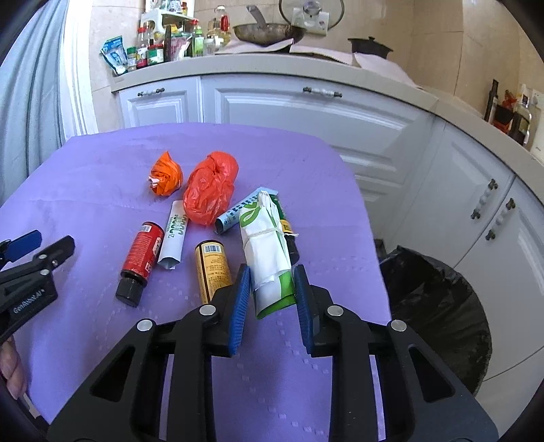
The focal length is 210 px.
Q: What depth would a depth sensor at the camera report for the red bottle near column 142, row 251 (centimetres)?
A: around 14.0 cm
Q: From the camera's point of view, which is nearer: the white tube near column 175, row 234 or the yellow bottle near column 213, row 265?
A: the yellow bottle
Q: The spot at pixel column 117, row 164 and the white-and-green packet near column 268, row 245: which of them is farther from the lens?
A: the spot at pixel column 117, row 164
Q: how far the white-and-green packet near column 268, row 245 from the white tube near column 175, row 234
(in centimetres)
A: around 9.0 cm
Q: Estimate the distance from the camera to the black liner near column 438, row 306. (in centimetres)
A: around 25.9 cm
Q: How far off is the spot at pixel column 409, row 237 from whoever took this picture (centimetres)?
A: around 67.5 cm
